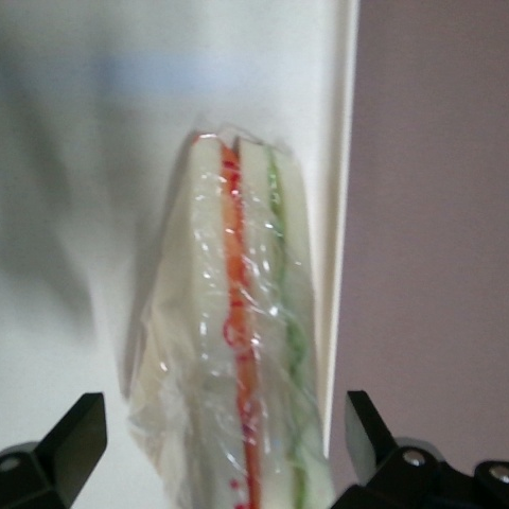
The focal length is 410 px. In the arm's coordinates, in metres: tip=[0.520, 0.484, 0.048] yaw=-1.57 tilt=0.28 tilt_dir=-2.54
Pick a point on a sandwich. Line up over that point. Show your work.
Sandwich: at (240, 351)
Where the gripper would land: (229, 395)
Offset right in the image ≈ 0.004 m
Offset up in the image ≈ 0.023 m
Image right, in the arm's axes = (cos(yaw), sin(yaw)) = (cos(-1.57), sin(-1.57)) = (0.001, -1.000)
Image up, in the arm's axes = (-sin(yaw), cos(yaw)) = (1.000, 0.001)
Move = offset right × image right + offset up × image up = 0.004 × (0.001, -1.000) + 0.023 × (1.000, 0.001) = (0.023, -0.004) m
Target = tip + move = (0.520, 0.484) + (0.023, -0.004) = (0.543, 0.480) m
Length of the move = √(0.023² + (-0.004)²) = 0.023 m
Already lined up (within 0.02 m)? 0.023 ≥ 0.02, so no
